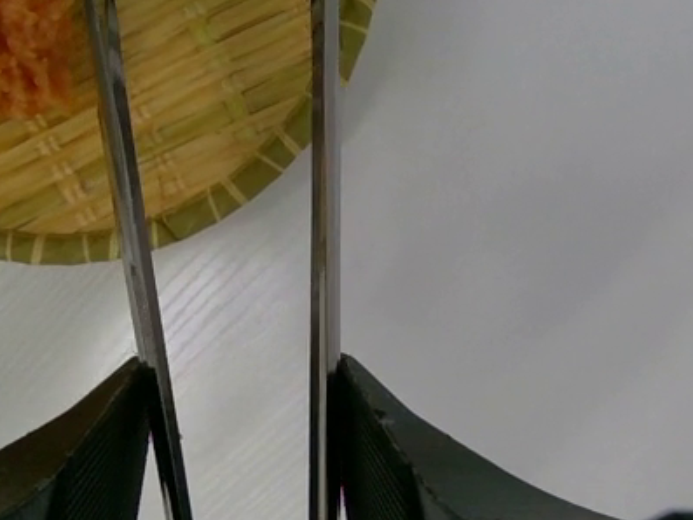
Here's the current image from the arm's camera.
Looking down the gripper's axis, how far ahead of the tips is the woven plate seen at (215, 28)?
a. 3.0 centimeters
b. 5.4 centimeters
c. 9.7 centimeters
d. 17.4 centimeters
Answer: c.
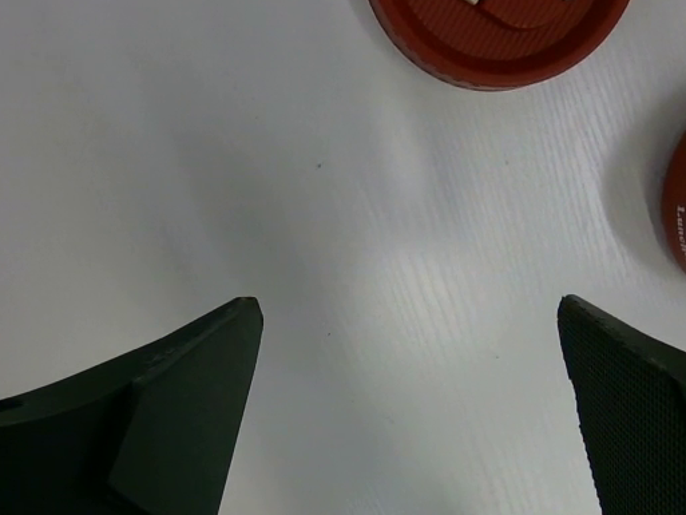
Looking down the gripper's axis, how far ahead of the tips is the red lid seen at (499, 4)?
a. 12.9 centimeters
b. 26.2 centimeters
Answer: a.
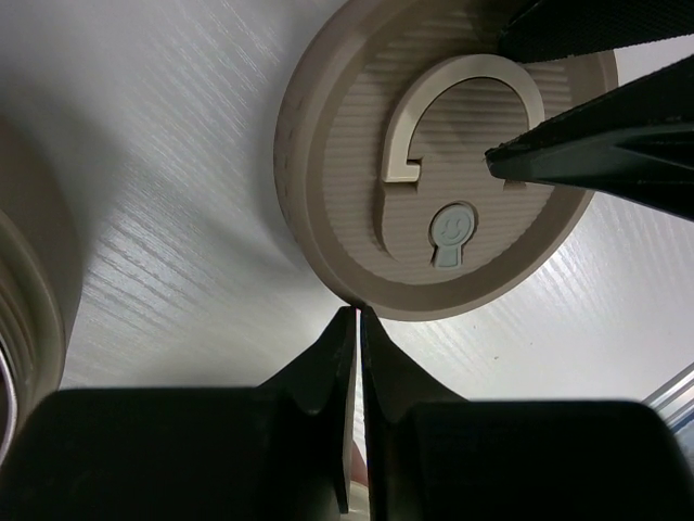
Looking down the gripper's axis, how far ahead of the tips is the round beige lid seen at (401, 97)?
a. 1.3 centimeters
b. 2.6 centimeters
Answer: b.
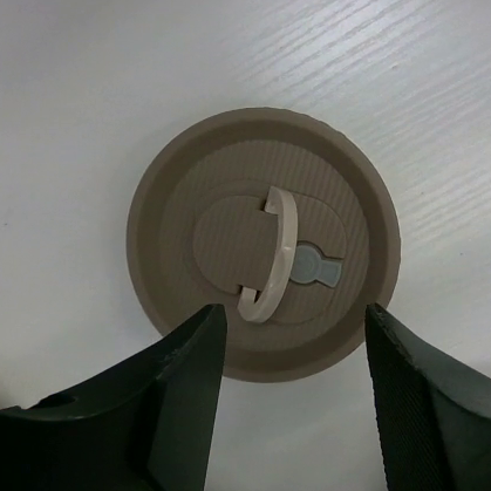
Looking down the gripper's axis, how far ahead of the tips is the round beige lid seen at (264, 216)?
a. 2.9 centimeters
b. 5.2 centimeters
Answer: b.
